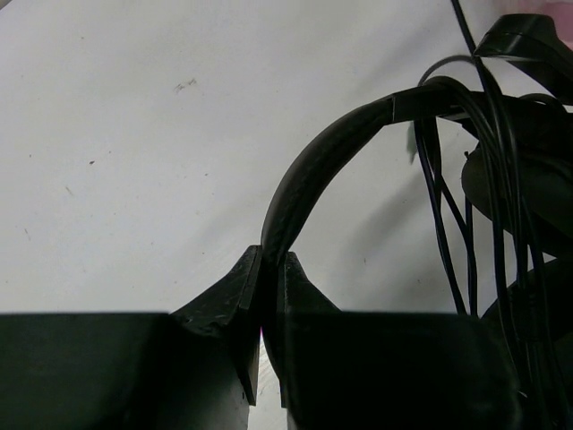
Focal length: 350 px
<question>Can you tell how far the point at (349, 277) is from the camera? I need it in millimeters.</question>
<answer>About 311 millimeters.</answer>
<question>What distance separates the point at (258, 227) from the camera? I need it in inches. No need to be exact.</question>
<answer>13 inches, roughly.</answer>
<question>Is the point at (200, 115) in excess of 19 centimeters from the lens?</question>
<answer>yes</answer>
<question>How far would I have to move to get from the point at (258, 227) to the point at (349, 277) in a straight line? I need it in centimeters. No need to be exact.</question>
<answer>I get 10 centimeters.</answer>
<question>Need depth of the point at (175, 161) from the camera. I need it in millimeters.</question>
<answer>It's 372 millimeters away.</answer>
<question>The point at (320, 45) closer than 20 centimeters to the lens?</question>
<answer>no</answer>
